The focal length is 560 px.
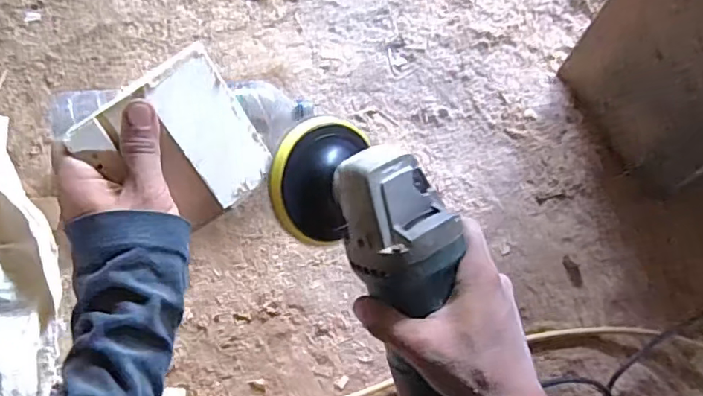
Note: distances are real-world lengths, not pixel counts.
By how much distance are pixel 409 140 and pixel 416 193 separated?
0.42 metres

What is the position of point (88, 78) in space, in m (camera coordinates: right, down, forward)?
(-0.369, -0.166, 0.757)

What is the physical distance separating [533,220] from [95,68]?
628mm

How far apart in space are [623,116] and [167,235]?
0.63m

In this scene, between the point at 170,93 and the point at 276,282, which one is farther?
the point at 276,282

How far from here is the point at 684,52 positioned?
25.08 inches

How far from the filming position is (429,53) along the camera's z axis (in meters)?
0.81

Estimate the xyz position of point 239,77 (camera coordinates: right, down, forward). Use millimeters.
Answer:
(-155, -164, 763)

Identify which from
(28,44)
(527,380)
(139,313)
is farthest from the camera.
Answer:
(28,44)

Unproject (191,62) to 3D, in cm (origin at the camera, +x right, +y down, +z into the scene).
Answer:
(-10.5, -8.8, 36.1)

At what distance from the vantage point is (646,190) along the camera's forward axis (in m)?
0.75

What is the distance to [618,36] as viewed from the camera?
2.307 feet

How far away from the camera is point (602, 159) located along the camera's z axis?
2.577 feet

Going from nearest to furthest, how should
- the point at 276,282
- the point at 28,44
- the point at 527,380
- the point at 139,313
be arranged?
the point at 139,313 → the point at 527,380 → the point at 276,282 → the point at 28,44

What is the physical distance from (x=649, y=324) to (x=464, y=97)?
37.1 centimetres

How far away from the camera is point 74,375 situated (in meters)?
0.29

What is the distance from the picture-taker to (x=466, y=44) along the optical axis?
0.82m

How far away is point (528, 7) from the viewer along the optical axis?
2.830 ft

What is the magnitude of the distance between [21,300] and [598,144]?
2.477ft

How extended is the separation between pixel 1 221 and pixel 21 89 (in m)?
0.21

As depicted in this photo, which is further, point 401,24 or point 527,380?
point 401,24

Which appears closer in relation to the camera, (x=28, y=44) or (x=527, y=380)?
(x=527, y=380)

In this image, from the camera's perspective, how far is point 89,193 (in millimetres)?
317
